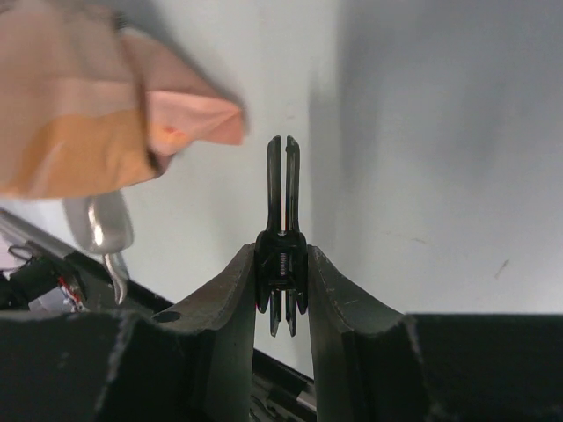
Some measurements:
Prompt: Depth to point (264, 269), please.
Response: 5.6 in

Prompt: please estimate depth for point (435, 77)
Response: 5.9 in

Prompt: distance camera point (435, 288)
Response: 7.8 in

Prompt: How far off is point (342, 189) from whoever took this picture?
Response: 8.0 in

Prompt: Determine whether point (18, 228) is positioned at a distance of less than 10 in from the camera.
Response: no

